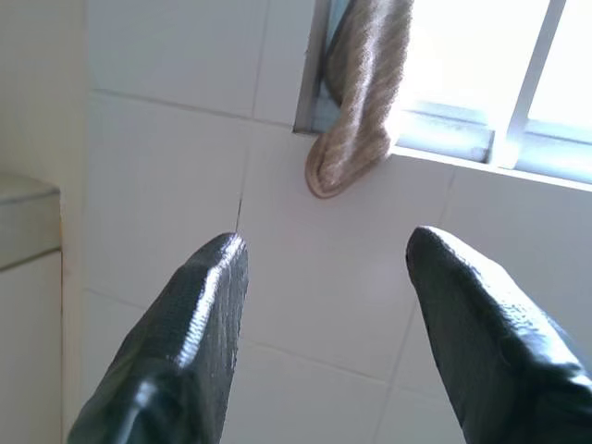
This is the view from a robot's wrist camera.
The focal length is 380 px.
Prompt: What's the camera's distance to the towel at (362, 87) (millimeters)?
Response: 336 millimeters

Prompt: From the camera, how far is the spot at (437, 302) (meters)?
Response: 0.082 meters

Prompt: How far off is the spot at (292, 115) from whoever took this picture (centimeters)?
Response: 35.7 centimeters

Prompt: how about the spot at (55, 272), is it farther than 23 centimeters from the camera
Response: Yes

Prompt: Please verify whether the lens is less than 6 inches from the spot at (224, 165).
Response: No

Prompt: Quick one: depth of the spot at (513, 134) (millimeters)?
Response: 403 millimeters

